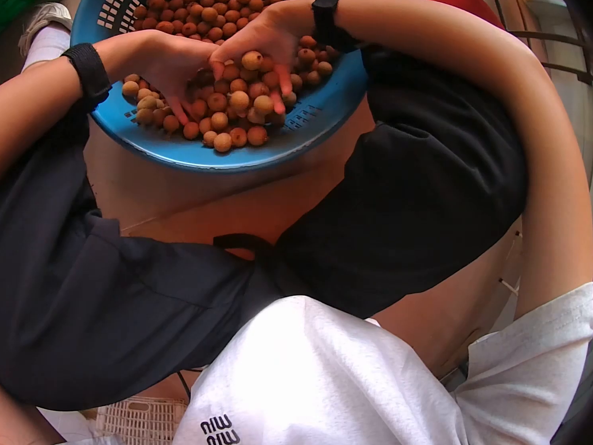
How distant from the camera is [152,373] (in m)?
0.12

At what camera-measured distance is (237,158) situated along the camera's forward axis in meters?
0.27

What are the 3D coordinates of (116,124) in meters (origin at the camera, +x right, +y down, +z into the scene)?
(-0.198, -0.112, 0.204)

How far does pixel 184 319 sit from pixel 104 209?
31.9cm

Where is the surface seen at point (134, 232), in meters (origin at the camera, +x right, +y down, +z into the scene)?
(-0.283, 0.019, 0.365)

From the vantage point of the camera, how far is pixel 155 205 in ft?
1.20

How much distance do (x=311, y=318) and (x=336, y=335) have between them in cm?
3.4

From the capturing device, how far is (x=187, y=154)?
0.819ft

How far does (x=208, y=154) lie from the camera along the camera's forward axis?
0.26 m

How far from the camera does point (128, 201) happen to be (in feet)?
1.13

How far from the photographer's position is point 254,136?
270mm

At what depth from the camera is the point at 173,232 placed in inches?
15.43

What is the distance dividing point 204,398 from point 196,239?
0.32 metres

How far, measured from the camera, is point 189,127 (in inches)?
10.47

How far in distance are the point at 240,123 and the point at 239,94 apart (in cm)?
4.8

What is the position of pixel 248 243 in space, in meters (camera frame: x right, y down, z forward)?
(-0.083, 0.036, 0.424)
